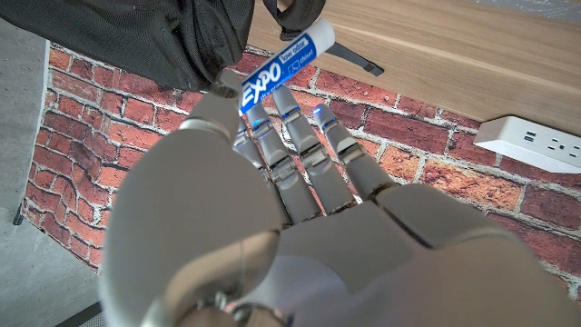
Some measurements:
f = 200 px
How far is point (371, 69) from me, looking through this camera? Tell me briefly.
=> Around 40.0 centimetres.
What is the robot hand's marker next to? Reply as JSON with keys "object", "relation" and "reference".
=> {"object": "marker", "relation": "next to", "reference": "black fabric item"}
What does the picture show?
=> A grey robotic hand gripping an Expo marker in front of a brick-patterned surface.
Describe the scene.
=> A grey robotic hand holds a blue and white Expo marker between its thumb and fingers. Behind it is a surface with a red brick pattern, with a wood-grain surface along the top right. A black fabric item is at the top left, and a white power outlet strip is at the right.
